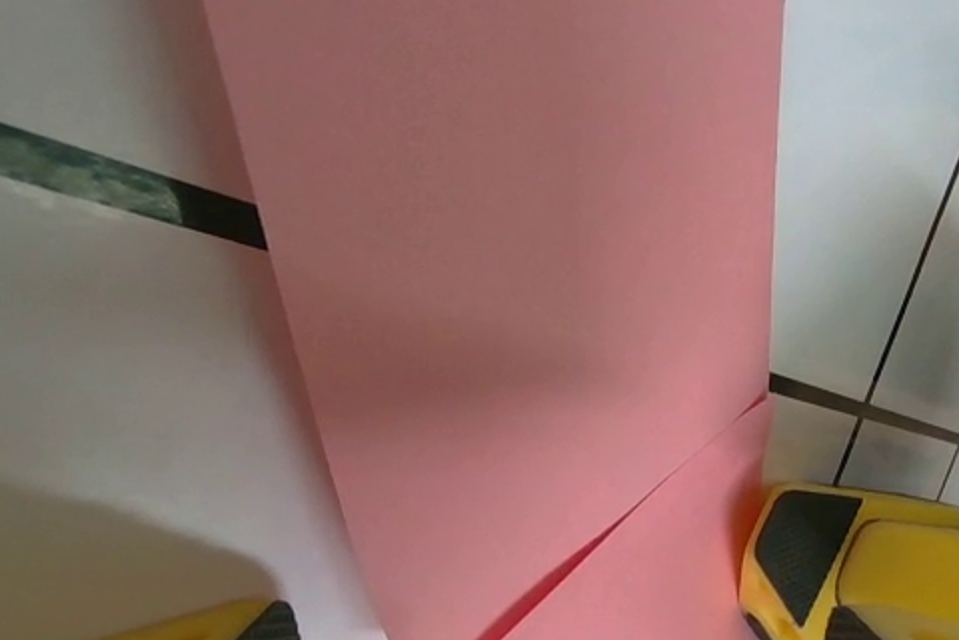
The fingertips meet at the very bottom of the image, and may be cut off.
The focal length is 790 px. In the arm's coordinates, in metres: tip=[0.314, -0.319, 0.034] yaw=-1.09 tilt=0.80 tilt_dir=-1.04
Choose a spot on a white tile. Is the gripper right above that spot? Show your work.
White tile: at (888, 25)
Going straight down, the gripper lands at: (442, 552)
Gap right in the image ≈ 0.112 m
Gap up in the image ≈ 0.065 m
Image right, in the arm's axes = (cos(yaw), sin(yaw)) = (cos(-1.09), sin(-1.09)) = (0.462, -0.887)
Image up, in the arm's axes = (-sin(yaw), cos(yaw)) = (0.887, 0.462)
Move = gap right × image right + gap up × image up = 0.112 × (0.462, -0.887) + 0.065 × (0.887, 0.462) = (0.109, -0.069) m
Target = tip + move = (0.314, -0.319) + (0.109, -0.069) = (0.423, -0.388) m
Length of the move = √(0.109² + (-0.069)²) = 0.129 m
Lined up (within 0.02 m)? 0.129 ≥ 0.02, so no
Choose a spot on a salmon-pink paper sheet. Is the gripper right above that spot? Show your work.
Salmon-pink paper sheet: at (502, 75)
Going straight down, the gripper lands at: (442, 552)
Gap right in the image ≈ 0.013 m
Gap up in the image ≈ 0.061 m
Image right, in the arm's axes = (cos(yaw), sin(yaw)) = (cos(-1.09), sin(-1.09)) = (0.462, -0.887)
Image up, in the arm's axes = (-sin(yaw), cos(yaw)) = (0.887, 0.462)
Move = gap right × image right + gap up × image up = 0.013 × (0.462, -0.887) + 0.061 × (0.887, 0.462) = (0.060, 0.017) m
Target = tip + move = (0.314, -0.319) + (0.060, 0.017) = (0.374, -0.302) m
Length of the move = √(0.060² + 0.017²) = 0.062 m
Lined up (within 0.02 m)? 0.062 ≥ 0.02, so no
